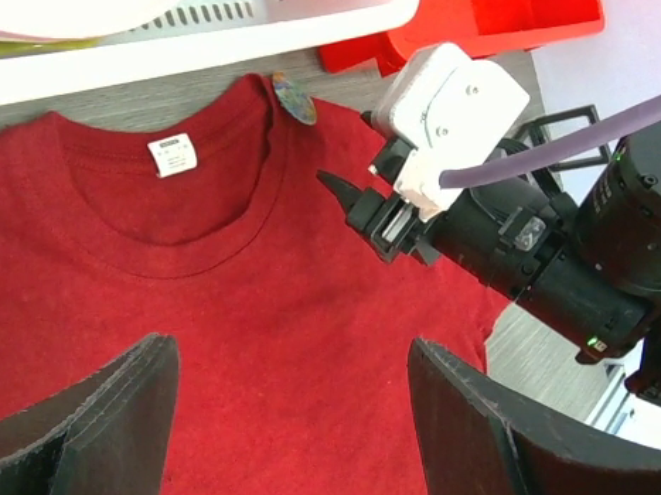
far object the spot at pixel [554, 422] vs the spot at pixel [651, 269] ... spot at pixel [651, 269]
the spot at pixel [278, 477] z-depth (cm) ... 35.2
depth reading for the spot at pixel [641, 330] (cm) ... 26.2
larger camera distance the spot at pixel [406, 67] or the spot at pixel [469, 323] ... spot at pixel [469, 323]
direct distance the spot at pixel [469, 323]–the spot at pixel [641, 330] (cm) ... 26.7
the spot at pixel [278, 477] to the spot at pixel [554, 422] dist (cm) ... 30.0
